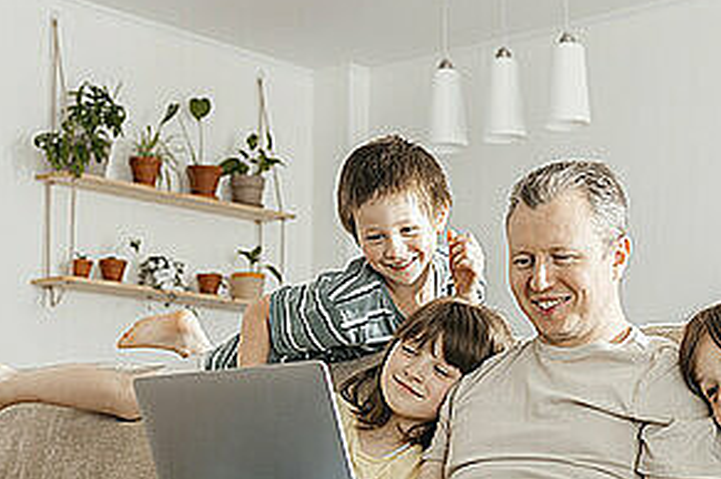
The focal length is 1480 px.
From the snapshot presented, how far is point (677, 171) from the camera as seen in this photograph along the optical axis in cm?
548

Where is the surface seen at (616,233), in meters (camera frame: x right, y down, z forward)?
(0.37, -0.01, 2.11)

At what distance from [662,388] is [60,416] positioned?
1.43m

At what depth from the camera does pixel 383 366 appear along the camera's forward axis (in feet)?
7.57

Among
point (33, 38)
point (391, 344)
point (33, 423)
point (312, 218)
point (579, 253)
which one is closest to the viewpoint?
point (579, 253)

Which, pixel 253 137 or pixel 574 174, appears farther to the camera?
pixel 253 137

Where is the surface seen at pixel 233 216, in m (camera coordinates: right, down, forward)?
(-0.52, -0.10, 6.13)

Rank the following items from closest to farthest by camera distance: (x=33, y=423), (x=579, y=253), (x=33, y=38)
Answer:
(x=579, y=253) → (x=33, y=423) → (x=33, y=38)

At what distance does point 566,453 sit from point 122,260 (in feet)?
12.4

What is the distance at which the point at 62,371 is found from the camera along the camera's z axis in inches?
117

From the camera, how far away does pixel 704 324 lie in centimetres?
194

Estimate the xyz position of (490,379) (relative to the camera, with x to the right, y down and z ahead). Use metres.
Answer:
(0.19, 0.20, 2.14)

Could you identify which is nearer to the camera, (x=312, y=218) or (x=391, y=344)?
(x=391, y=344)

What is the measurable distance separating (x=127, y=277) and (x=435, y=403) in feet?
11.7

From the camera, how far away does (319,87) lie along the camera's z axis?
6556 mm

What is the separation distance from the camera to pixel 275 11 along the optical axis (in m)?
5.77

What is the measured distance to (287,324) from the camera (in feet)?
8.78

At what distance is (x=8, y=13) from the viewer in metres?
5.40

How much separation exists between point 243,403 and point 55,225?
380 cm

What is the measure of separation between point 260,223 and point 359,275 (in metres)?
3.65

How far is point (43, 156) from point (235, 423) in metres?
3.81

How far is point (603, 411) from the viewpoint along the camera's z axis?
199cm

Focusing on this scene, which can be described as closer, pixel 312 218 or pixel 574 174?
pixel 574 174
